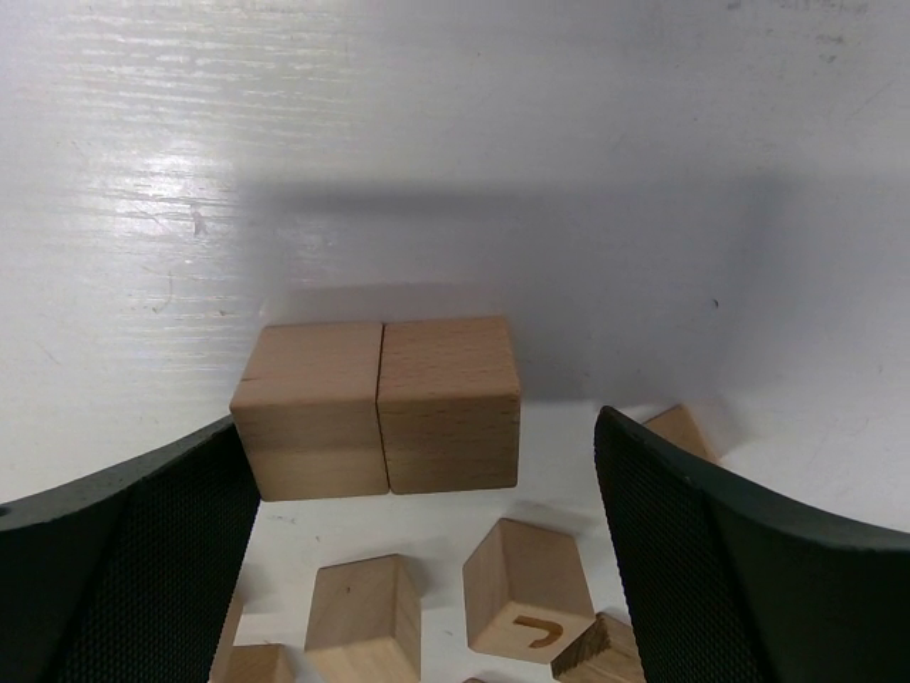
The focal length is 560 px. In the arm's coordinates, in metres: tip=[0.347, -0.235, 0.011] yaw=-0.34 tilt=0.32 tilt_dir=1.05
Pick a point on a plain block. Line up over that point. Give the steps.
Plain block: pixel (304, 399)
Where the gripper would land: (430, 411)
Offset right in the image ≈ -0.025 m
Offset up in the image ≈ 0.025 m
Image right, in the arm's axes = (cos(yaw), sin(yaw)) = (cos(-0.34), sin(-0.34)) = (0.943, -0.333)
Image up, in the arm's axes = (-sin(yaw), cos(yaw)) = (0.333, 0.943)
Move = offset right × image right + offset up × image up = -0.025 × (0.943, -0.333) + 0.025 × (0.333, 0.943) = (-0.015, 0.032) m
Goal = tip + move = (0.347, -0.235) + (-0.015, 0.032) = (0.332, -0.203) m
Distance to move = √((-0.015)² + 0.032²) = 0.035 m
Lined up before the move (within 0.02 m)? 0.035 ≥ 0.02, so no
